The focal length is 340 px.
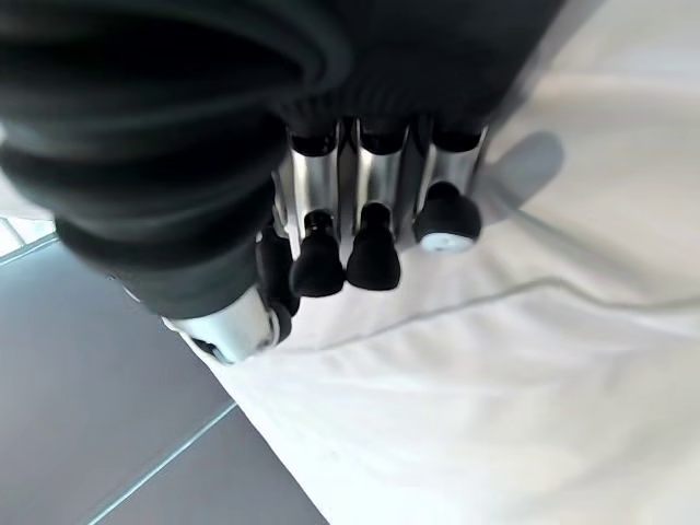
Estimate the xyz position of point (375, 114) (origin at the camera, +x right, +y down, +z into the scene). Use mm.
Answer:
(11, -42, 87)

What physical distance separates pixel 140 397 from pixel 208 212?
1210mm

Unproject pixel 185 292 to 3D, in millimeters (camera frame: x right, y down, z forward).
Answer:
(-34, 3, 80)

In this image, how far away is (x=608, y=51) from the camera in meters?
0.105

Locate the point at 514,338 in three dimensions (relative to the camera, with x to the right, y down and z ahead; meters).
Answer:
(0.090, 0.029, 0.172)

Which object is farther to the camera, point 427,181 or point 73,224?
point 427,181

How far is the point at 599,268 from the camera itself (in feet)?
0.444

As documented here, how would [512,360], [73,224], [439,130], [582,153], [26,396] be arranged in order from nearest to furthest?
[73,224] → [439,130] → [582,153] → [512,360] → [26,396]

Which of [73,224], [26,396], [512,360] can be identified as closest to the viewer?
[73,224]

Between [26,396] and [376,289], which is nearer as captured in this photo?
[376,289]

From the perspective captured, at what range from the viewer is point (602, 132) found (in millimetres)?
115

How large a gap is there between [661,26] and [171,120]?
0.132m

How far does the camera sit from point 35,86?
0.044 metres

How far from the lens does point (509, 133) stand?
134 mm

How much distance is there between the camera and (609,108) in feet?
0.364

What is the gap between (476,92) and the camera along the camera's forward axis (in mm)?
87

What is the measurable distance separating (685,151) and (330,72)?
4.47 inches

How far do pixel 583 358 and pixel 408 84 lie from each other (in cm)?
14.5

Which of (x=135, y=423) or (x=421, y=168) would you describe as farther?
(x=135, y=423)

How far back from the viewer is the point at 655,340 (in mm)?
133

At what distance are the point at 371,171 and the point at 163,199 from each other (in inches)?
2.59

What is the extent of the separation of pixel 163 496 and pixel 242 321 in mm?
1151

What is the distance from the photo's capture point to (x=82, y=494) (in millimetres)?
948
